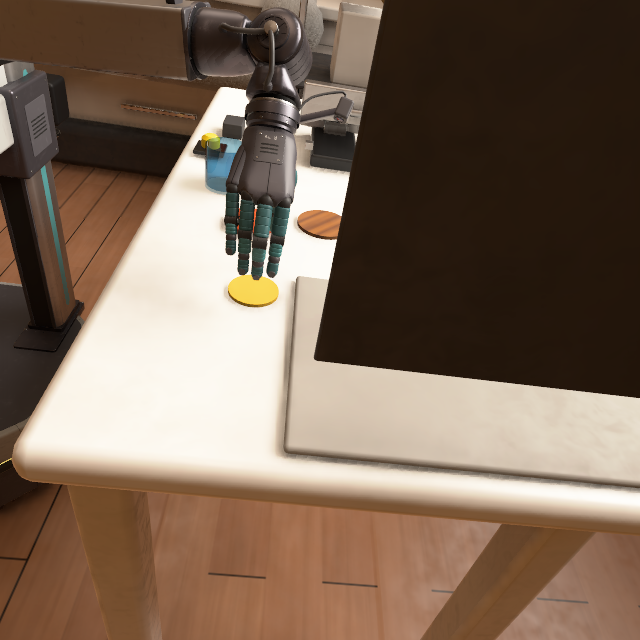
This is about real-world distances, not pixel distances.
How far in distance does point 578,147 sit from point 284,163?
13.87 inches

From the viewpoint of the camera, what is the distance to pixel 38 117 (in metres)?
1.019

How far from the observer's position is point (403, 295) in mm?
363

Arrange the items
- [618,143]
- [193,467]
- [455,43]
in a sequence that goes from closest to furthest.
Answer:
1. [455,43]
2. [618,143]
3. [193,467]

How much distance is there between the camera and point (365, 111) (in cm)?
28.5

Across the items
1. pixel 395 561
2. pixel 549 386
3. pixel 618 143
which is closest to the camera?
pixel 618 143

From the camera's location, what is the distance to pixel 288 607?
1.131 m

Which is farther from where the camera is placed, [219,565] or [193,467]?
[219,565]

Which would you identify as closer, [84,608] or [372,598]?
[84,608]

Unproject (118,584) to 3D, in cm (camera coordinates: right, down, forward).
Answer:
(-26.8, 35.2, 68.5)

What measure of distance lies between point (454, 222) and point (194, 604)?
1.089 metres

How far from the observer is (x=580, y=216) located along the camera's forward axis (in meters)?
0.324

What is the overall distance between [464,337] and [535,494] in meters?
0.229

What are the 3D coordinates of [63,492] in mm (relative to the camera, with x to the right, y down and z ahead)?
(-625, 420, 1256)

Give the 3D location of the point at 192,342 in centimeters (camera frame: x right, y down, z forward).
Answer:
(-14.9, 2.6, 60.3)

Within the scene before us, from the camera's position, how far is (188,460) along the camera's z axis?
0.482 meters

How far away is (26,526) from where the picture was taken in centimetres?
118.0

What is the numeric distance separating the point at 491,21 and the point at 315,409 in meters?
0.381

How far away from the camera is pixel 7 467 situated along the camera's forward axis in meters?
1.118

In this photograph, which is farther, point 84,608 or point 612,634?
point 612,634

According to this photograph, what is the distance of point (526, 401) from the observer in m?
0.596

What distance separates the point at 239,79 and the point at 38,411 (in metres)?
2.047

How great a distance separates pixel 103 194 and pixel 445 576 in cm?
213.5
